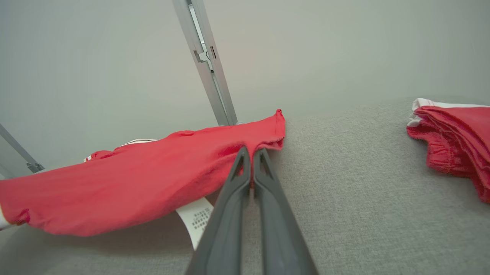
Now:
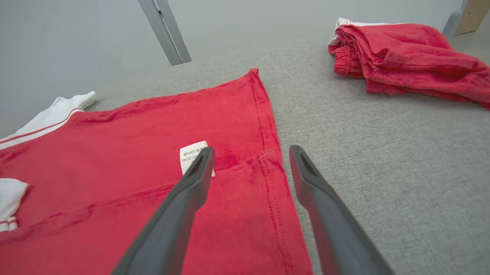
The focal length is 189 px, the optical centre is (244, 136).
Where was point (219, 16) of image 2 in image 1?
[268, 81]
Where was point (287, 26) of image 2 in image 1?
[336, 91]
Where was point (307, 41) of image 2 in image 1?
[373, 116]
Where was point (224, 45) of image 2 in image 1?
[269, 107]
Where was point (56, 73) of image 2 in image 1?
[114, 124]
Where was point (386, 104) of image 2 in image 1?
out of view
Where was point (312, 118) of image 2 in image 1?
[414, 237]
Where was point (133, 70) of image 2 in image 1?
[181, 125]
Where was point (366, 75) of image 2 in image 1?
[485, 184]
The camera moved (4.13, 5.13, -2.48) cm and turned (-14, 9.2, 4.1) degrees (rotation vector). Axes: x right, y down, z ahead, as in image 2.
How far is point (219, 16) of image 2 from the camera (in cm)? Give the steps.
Match in image 1: (268, 81)
Lens distortion: small
Without the rotation = (268, 81) rotated by (14, -9.2, -4.1) degrees = (232, 26)
Parallax in x = 232 - 219 = 13 px
Pixels from centre = 232 - 244 = -12 px
Depth = (focal length · move right - pixels from centre · move ahead) / parallax = (189 · 4.13 - (-12) · (-2.48)) / 13 = (780.57 - 29.76) / 13 = 750.81 / 13 = 57.8 cm
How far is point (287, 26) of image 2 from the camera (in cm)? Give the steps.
Match in image 1: (336, 91)
Lens distortion: small
Without the rotation = (336, 91) rotated by (14, -9.2, -4.1) degrees = (302, 37)
Parallax in x = 302 - 287 = 15 px
Pixels from centre = 302 - 244 = 58 px
Depth = (focal length · move right - pixels from centre · move ahead) / parallax = (189 · 4.13 - 58 · (-2.48)) / 15 = (780.57 - (-143.84)) / 15 = 924.41 / 15 = 61.6 cm
